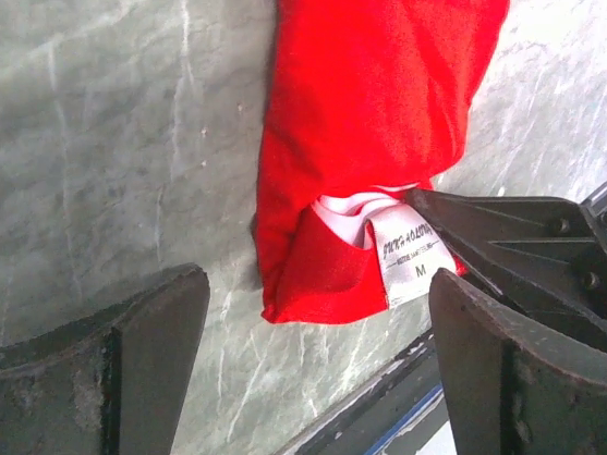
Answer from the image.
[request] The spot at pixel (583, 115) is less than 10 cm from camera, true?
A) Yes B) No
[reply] B
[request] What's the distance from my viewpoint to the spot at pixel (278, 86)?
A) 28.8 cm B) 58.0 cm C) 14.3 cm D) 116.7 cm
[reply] C
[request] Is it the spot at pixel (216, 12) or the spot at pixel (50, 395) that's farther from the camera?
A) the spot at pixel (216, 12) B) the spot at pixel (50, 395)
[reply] A
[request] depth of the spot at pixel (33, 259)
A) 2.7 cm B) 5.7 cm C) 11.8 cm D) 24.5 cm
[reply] C
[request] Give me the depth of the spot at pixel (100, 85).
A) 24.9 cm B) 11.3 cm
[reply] B
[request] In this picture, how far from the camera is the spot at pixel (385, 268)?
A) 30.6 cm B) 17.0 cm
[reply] B
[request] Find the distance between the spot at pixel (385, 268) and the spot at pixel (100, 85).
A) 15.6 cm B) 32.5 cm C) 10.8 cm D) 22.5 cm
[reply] C
